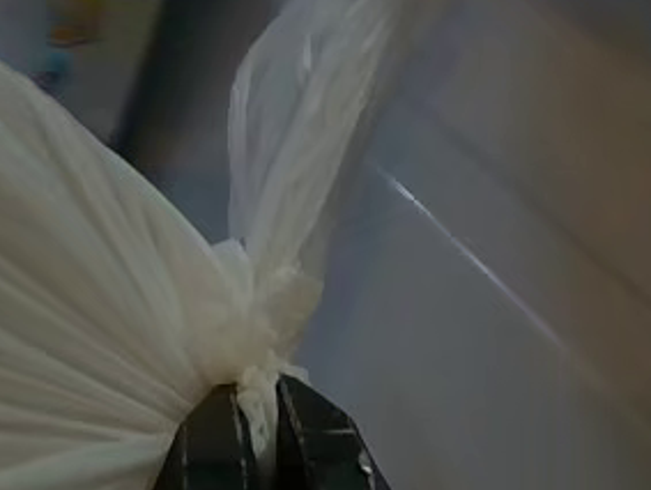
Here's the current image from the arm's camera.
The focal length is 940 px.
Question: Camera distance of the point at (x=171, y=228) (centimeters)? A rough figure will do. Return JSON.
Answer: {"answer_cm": 11}

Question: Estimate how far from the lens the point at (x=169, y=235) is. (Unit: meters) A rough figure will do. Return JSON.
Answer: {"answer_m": 0.11}

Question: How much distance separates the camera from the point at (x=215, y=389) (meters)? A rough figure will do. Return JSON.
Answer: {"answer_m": 0.10}

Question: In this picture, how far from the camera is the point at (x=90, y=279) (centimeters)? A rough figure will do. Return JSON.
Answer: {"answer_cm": 10}

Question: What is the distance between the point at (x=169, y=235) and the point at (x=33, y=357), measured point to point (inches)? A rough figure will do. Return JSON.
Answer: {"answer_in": 1}

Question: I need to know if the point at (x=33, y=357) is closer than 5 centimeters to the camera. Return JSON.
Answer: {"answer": false}

